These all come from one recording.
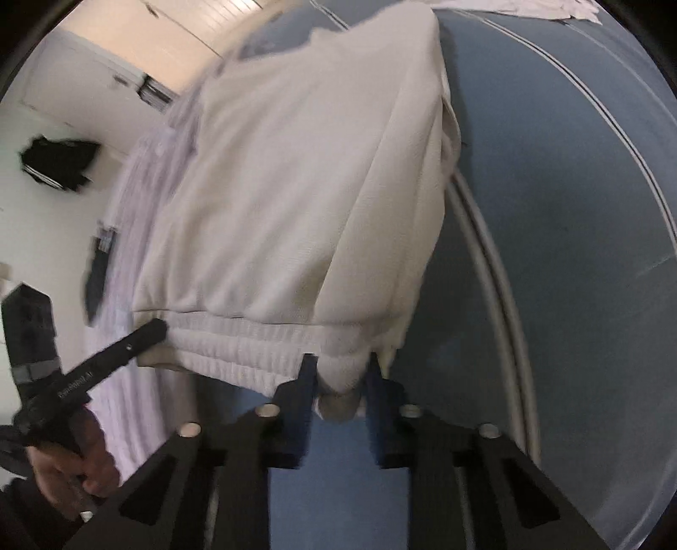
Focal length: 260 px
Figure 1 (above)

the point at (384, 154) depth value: 0.10 metres
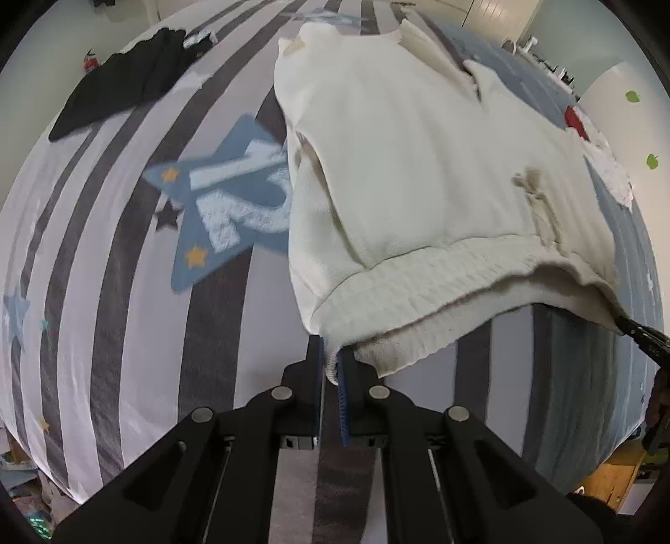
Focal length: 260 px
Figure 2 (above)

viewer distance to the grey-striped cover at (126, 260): 0.14 metres
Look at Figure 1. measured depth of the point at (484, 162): 0.15 metres
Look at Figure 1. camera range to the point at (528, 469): 0.04 metres
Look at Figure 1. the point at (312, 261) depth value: 0.13 metres
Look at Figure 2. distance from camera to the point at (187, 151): 0.17 metres
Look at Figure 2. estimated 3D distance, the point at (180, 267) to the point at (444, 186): 0.19 metres
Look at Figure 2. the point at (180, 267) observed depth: 0.14 metres
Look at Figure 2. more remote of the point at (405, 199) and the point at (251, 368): the point at (405, 199)
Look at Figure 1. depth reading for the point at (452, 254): 0.16 metres
